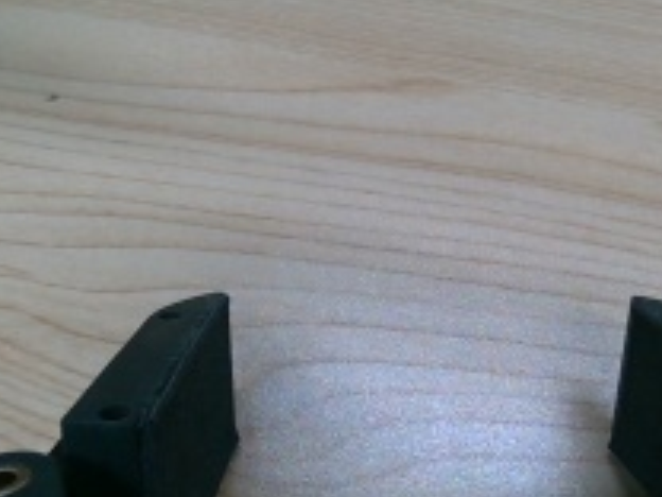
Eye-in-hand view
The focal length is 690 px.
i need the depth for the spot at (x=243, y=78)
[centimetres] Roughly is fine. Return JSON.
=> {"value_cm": 15}
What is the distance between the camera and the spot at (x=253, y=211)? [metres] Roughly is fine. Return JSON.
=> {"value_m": 0.13}
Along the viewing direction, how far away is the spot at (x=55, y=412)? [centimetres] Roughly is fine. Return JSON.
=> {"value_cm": 11}
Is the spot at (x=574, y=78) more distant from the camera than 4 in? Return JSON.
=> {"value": true}
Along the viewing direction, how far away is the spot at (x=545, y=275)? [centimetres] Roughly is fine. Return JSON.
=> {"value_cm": 12}
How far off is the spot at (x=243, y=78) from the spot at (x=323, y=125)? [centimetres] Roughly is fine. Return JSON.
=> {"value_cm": 2}
